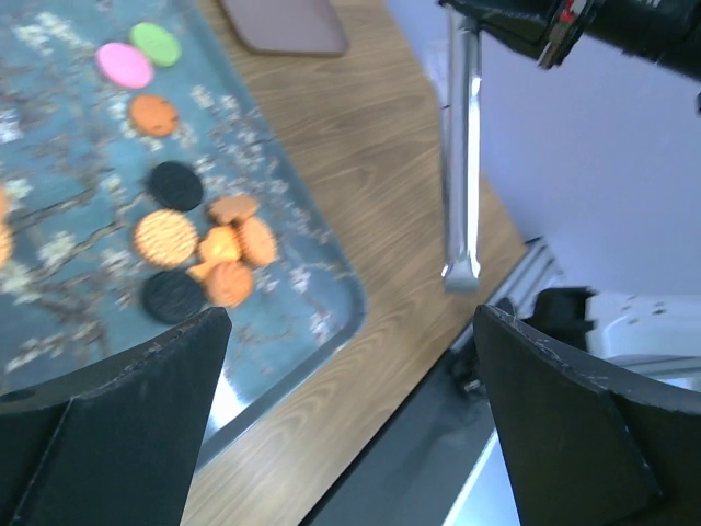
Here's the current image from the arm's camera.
<question>Give me the direct distance from the blue blossom-patterned tray seen at column 77, row 163 to the black cookie seen at column 173, row 296.
a: 22 centimetres
b: 13 centimetres
c: 8 centimetres</question>
<answer>b</answer>
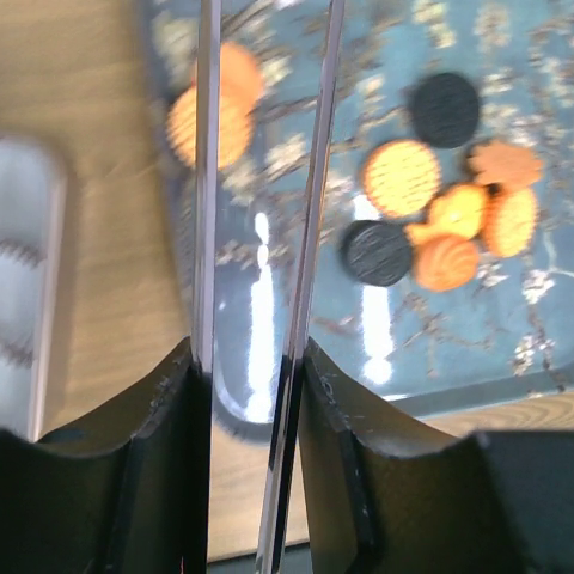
<question>Give me the direct distance from the black cookie seen at column 444, row 107 to the blue blossom-patterned tray seen at column 537, row 325.
a: 18 centimetres
b: 11 centimetres</question>
<answer>a</answer>
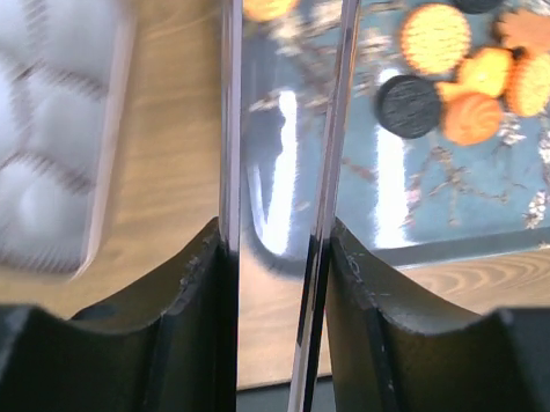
<question>Give me the direct distance from the round orange cookie seen at column 434, row 35 to the black cookie seen at column 409, row 104.
a: 11 centimetres
b: 22 centimetres
c: 5 centimetres
d: 2 centimetres</question>
<answer>c</answer>
